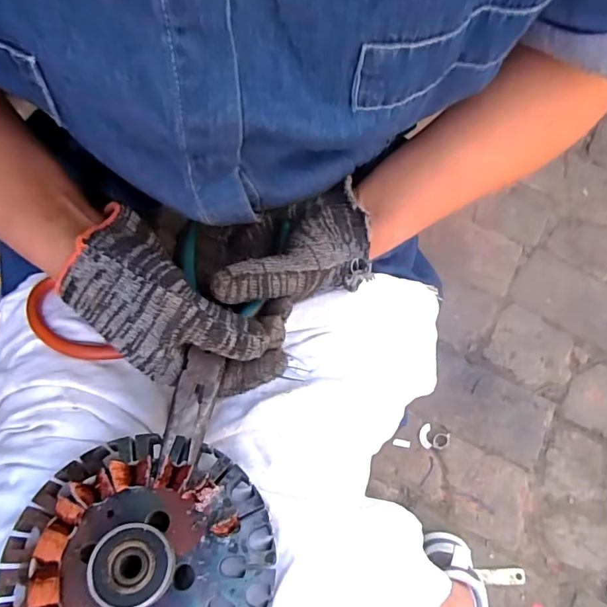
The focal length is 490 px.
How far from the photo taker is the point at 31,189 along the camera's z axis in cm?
29.1

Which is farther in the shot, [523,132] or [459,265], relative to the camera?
[459,265]

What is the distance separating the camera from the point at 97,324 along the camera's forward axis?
282 millimetres

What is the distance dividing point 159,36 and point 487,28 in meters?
0.150

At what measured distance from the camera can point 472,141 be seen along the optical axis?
0.342 m

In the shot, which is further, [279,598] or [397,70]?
[279,598]

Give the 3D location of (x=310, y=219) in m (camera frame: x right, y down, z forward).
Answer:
(0.005, -0.056, 0.339)

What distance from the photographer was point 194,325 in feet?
0.926

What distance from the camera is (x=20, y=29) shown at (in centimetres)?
18.3

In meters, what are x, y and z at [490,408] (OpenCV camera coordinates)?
(0.293, 0.167, 0.750)

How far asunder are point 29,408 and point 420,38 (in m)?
0.312

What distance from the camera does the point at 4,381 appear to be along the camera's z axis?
1.095 feet

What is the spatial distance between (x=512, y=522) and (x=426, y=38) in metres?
0.681

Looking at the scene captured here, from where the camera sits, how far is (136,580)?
0.229 meters

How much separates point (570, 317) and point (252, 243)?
25.40 inches

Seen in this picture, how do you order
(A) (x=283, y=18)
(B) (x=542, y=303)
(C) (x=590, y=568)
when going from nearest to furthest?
(A) (x=283, y=18)
(C) (x=590, y=568)
(B) (x=542, y=303)

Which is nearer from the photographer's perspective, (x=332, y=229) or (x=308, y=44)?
(x=308, y=44)

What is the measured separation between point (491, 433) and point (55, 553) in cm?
64.5

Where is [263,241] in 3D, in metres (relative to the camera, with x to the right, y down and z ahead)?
(-0.029, -0.044, 0.358)

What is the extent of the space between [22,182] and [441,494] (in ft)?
2.121

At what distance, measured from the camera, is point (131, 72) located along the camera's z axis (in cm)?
20.5

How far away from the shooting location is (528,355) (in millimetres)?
769

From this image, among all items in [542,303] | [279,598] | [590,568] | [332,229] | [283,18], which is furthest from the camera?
[542,303]
